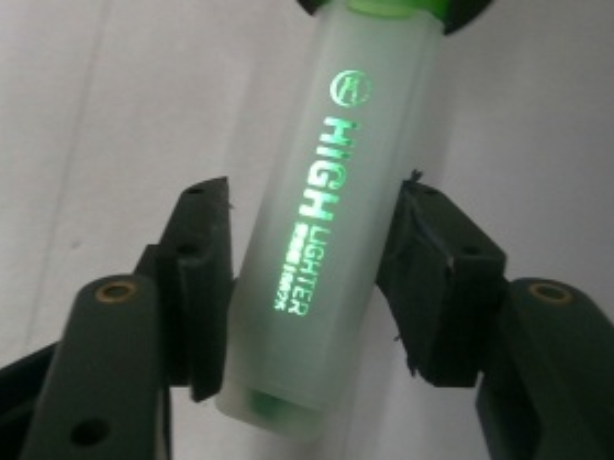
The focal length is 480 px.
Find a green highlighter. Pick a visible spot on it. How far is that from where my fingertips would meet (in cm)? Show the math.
Where the fingertips would meet: at (296, 243), depth ≈ 10.8 cm
Green highlighter: at (304, 280), depth ≈ 8.2 cm
Ahead = object depth − fingertip depth = 8.2 − 10.8 = -2.6 cm
Right of the fingertips ≈ 0.0 cm
Down from the fingertips ≈ 0.7 cm
Distance = √(ahead² + right² + down²) = √((-2.6)² + 0.0² + 0.7²) = 2.7 cm
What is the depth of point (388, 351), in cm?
12.1
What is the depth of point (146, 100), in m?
0.139
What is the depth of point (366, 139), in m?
0.082
